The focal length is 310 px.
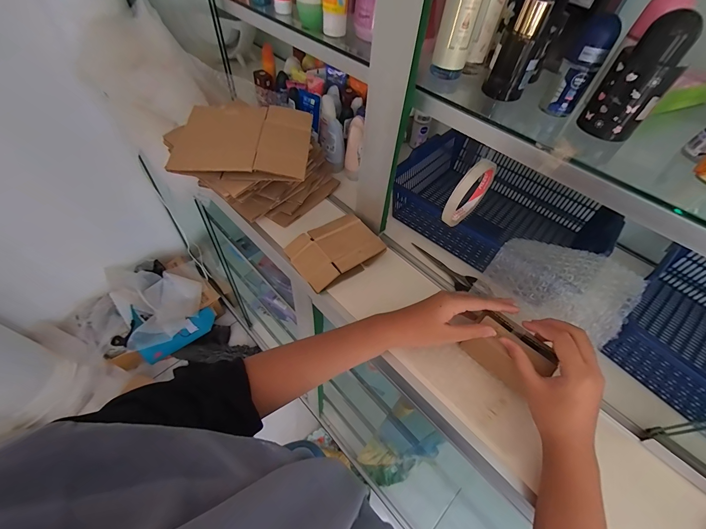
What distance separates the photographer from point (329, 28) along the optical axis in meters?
0.45

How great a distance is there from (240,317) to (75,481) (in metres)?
1.43

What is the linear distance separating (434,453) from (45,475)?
119.1 centimetres

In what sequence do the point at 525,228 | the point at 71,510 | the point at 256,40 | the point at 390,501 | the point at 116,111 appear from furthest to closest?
the point at 390,501, the point at 256,40, the point at 116,111, the point at 525,228, the point at 71,510

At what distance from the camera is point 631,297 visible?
1.274 feet

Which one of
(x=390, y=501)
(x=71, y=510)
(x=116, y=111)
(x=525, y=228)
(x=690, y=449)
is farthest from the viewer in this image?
(x=390, y=501)

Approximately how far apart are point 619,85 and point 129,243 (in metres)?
1.56

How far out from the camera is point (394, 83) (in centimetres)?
35.3

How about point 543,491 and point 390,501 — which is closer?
point 543,491

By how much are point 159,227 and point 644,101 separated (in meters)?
1.52

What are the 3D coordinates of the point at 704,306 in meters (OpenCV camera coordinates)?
(0.577, 0.069, 0.504)

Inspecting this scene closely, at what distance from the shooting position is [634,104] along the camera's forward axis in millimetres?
290

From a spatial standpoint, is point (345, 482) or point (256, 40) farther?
point (256, 40)

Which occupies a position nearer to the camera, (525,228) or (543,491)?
(543,491)

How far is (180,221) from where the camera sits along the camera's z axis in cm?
133.3

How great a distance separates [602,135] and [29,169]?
1.13 metres

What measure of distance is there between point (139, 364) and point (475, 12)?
1.58 meters

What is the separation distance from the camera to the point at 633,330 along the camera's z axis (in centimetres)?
37.7

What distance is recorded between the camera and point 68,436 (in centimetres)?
20.5

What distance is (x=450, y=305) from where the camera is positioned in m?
0.38

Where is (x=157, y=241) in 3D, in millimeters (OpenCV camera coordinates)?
(-877, -105, 1378)

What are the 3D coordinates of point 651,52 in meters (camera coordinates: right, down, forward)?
(0.263, -0.187, 0.270)

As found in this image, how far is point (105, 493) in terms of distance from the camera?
0.19 meters
